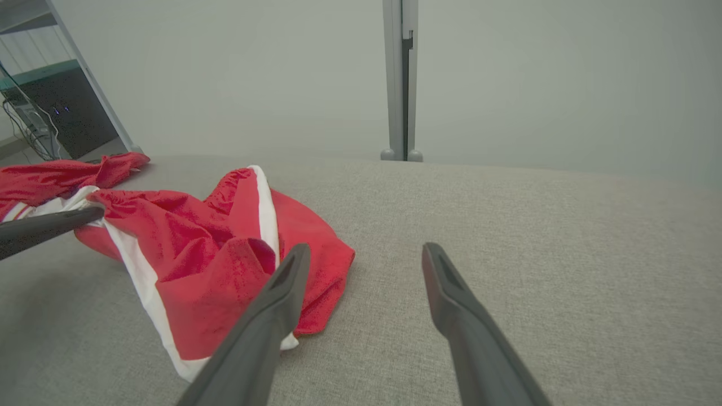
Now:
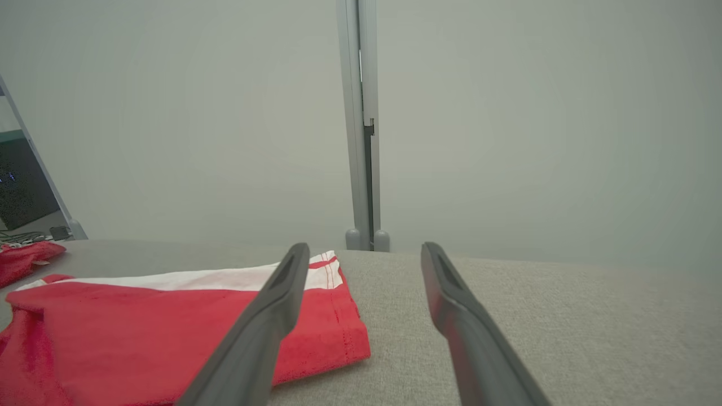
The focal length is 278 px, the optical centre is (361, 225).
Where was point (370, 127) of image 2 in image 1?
[409, 40]
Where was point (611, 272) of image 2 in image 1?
[626, 178]
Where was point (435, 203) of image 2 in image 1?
[470, 121]
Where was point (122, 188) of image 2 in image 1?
[174, 112]
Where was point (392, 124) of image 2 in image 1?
[432, 36]
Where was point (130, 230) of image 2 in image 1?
[185, 153]
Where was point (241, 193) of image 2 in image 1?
[282, 115]
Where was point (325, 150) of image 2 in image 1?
[363, 67]
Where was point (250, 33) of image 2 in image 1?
out of view
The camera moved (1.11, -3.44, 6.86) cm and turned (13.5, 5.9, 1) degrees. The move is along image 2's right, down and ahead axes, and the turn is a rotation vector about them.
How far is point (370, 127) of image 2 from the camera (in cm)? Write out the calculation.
In image 1: (409, 40)
Lens distortion: small
With the camera's turn undone = (409, 40) rotated by (-13.5, -5.9, -1) degrees = (374, 124)
Shift in x = 374 - 370 = 4 px, too small to triangulate
Estimated depth ≈ 59.6 cm
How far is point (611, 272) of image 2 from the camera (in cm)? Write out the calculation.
In image 1: (626, 178)
Lens distortion: too large to triangulate
Estimated depth ≈ 31.1 cm
